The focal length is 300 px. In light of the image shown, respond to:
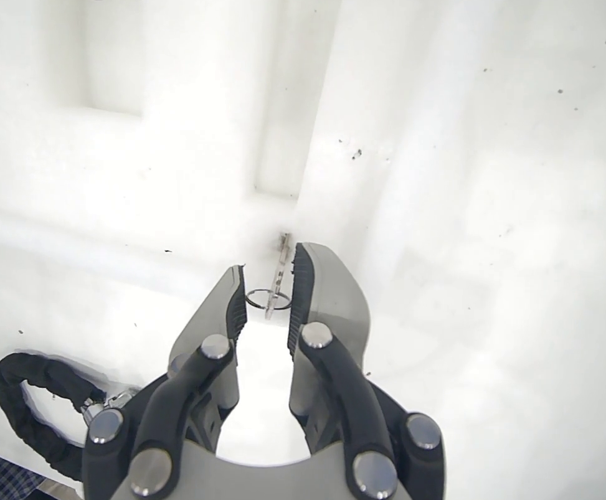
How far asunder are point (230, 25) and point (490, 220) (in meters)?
0.140

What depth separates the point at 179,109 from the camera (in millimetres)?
117

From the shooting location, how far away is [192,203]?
13.3 cm

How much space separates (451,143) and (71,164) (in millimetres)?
176

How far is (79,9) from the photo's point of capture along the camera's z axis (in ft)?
0.358

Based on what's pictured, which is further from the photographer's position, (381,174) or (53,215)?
(53,215)

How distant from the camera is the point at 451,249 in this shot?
159 millimetres

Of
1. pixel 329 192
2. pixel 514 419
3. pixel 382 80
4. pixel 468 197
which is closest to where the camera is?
pixel 382 80

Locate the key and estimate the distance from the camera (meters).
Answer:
[278,275], 0.142 meters

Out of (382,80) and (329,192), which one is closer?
(382,80)

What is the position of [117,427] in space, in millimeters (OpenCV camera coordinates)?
(-43, 41, 61)

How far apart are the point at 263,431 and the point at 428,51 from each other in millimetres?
269

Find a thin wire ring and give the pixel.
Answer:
(265, 297)

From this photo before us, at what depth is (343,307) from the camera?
9.8 cm

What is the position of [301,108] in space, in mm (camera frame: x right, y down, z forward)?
(-1, -54, 117)

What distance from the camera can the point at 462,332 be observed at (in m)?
0.178

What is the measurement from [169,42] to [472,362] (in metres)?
0.226

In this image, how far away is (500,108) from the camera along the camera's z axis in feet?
0.430

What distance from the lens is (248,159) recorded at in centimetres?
12.4
